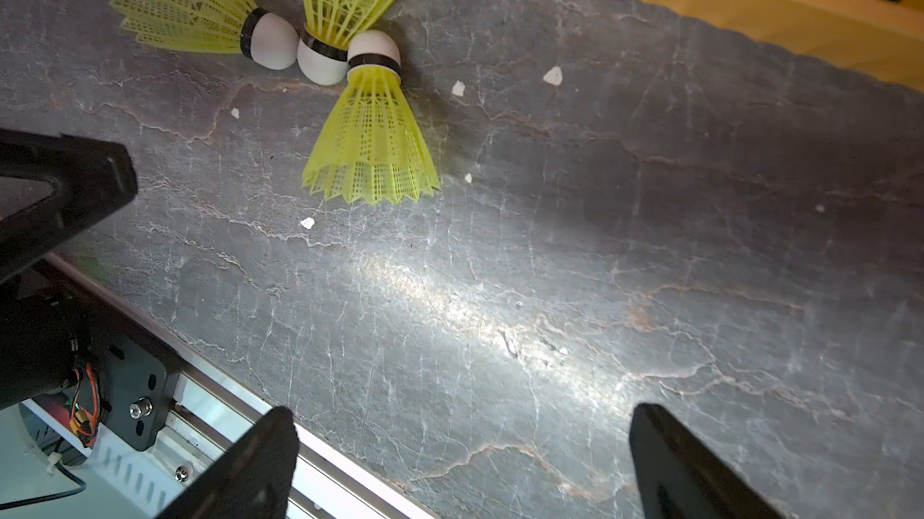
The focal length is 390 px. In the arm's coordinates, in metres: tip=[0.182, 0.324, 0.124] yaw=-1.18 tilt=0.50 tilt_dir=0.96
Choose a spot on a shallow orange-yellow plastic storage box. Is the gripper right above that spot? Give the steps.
Shallow orange-yellow plastic storage box: pixel (921, 44)
Going straight down, the gripper lands at: (526, 302)
Error right in the picture ~ 0.116 m
Error up in the picture ~ 0.092 m
Picture right, in the arm's axes = (cos(yaw), sin(yaw)) = (cos(-1.18), sin(-1.18)) = (0.381, -0.925)
Picture up, in the arm's axes = (-sin(yaw), cos(yaw)) = (0.925, 0.381)
Move = error right * picture right + error up * picture up = 0.116 * (0.381, -0.925) + 0.092 * (0.925, 0.381) = (0.129, -0.072) m
Target = tip + move = (0.182, 0.324) + (0.129, -0.072) = (0.311, 0.252) m
Length of the move = sqrt(0.129**2 + (-0.072)**2) = 0.148 m
Lined up (within 0.02 m)? 0.148 >= 0.02, so no
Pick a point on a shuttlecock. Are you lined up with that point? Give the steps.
Shuttlecock: pixel (184, 3)
Going straight down, the gripper lands at: (526, 302)
Error right in the picture ~ -0.167 m
Error up in the picture ~ 0.140 m
Picture right, in the arm's axes = (cos(yaw), sin(yaw)) = (cos(-1.18), sin(-1.18)) = (0.381, -0.925)
Picture up, in the arm's axes = (-sin(yaw), cos(yaw)) = (0.925, 0.381)
Move = error right * picture right + error up * picture up = -0.167 * (0.381, -0.925) + 0.140 * (0.925, 0.381) = (0.066, 0.208) m
Target = tip + move = (0.182, 0.324) + (0.066, 0.208) = (0.248, 0.532) m
Length of the move = sqrt(0.066**2 + 0.208**2) = 0.218 m
Lined up (within 0.02 m)? 0.218 >= 0.02, so no
